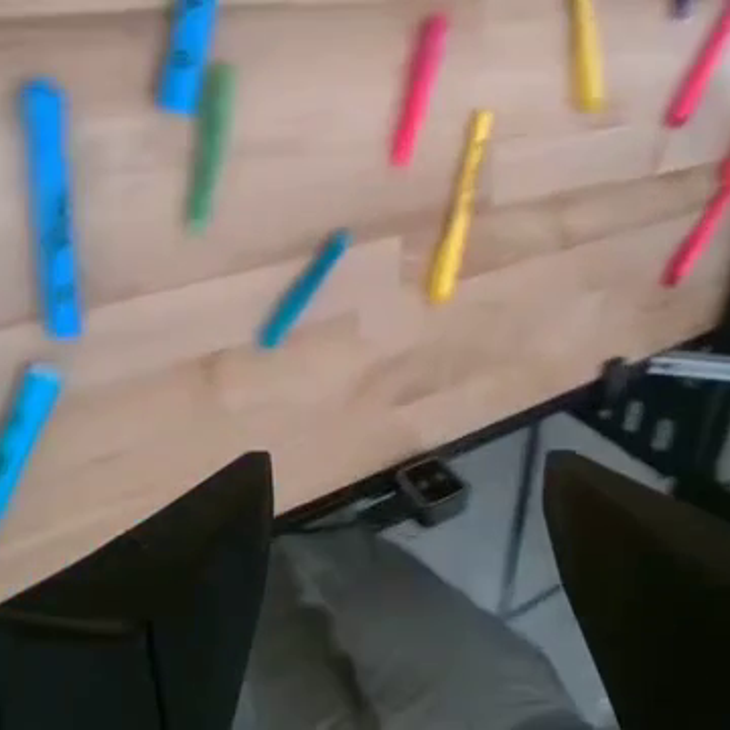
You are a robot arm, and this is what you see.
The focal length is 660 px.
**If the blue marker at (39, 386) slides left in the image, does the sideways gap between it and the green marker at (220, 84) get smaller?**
no

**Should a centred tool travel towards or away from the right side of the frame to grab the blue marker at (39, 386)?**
away from

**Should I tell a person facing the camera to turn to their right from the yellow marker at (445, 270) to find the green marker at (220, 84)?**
yes

